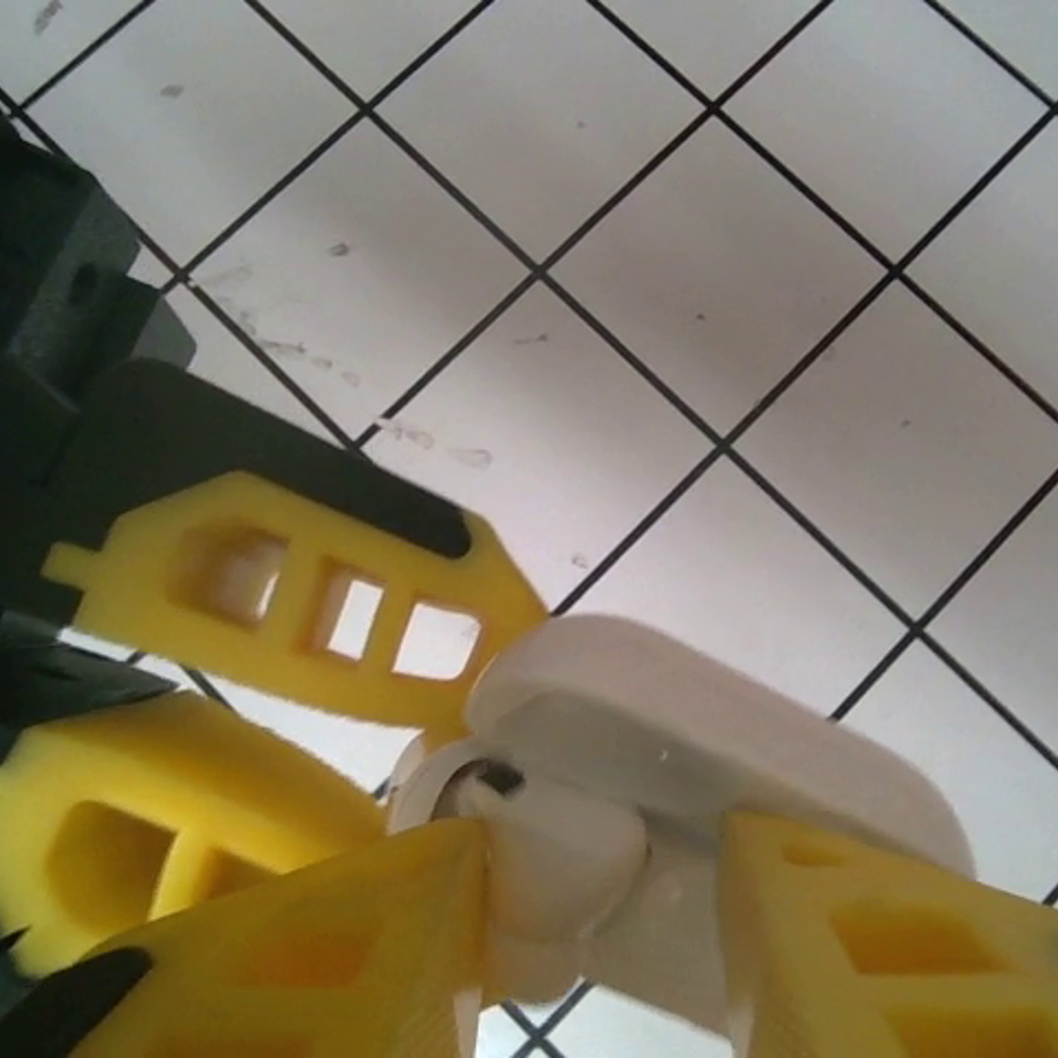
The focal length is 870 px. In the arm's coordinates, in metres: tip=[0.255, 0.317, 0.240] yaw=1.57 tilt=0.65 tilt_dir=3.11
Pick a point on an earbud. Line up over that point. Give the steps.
Earbud: at (563, 849)
Where the gripper would land: (602, 859)
Offset right in the image ≈ -0.004 m
Offset up in the image ≈ 0.002 m
Image right, in the arm's axes = (cos(yaw), sin(yaw)) = (cos(1.57), sin(1.57)) = (0.001, 1.000)
Image up, in the arm's axes = (-sin(yaw), cos(yaw)) = (-1.000, 0.001)
Move = offset right × image right + offset up × image up = -0.004 × (0.001, 1.000) + 0.002 × (-1.000, 0.001) = (-0.002, -0.004) m
New position = tip + move = (0.255, 0.317) + (-0.002, -0.004) = (0.253, 0.313) m
Length of the move = √((-0.002)² + (-0.004)²) = 0.004 m
Lined up before moving (within 0.02 m)? 0.004 < 0.02, so yes
